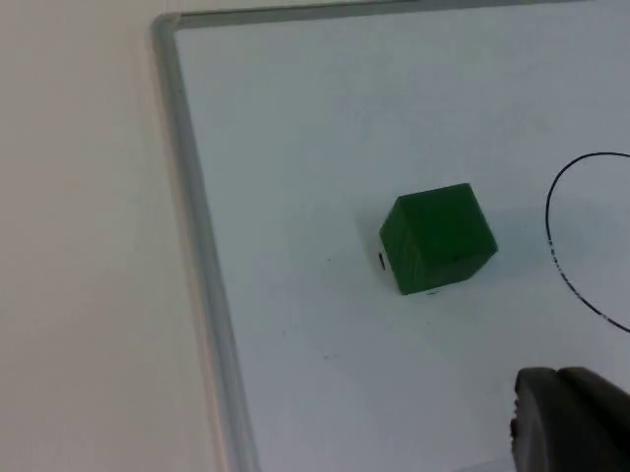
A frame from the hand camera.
Prompt: What depth would a depth sensor at the camera report for the green cube seen at (435, 240)?
Response: Maybe 35.6 centimetres.

Prompt: What depth does the camera see pixel (401, 319) at?
Response: Somewhere near 38.9 centimetres.

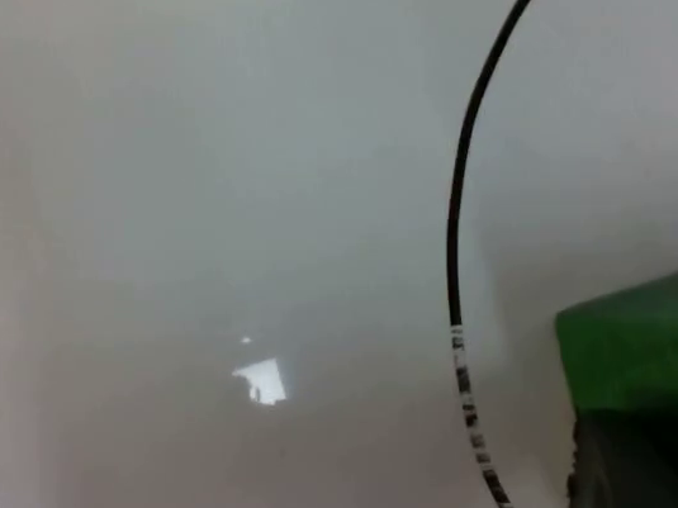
Prompt: What depth would a depth sensor at the camera report for pixel (620, 357)?
Response: Maybe 12.7 centimetres.

Prompt: What depth does the camera see the green cube seen at (645, 347) at?
Response: Somewhere near 12.1 centimetres.

